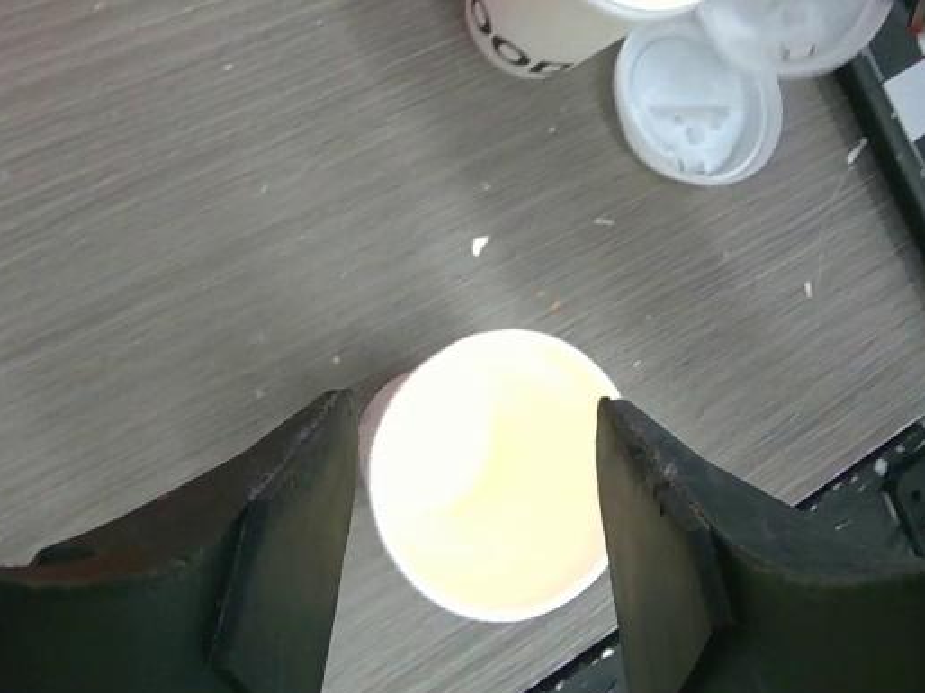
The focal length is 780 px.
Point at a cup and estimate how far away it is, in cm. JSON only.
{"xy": [537, 387], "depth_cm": 25.9}
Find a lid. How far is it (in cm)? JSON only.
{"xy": [702, 112], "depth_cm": 39.4}
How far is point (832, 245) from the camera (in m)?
0.422
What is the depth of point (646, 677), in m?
0.103
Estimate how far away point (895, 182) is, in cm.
42.7
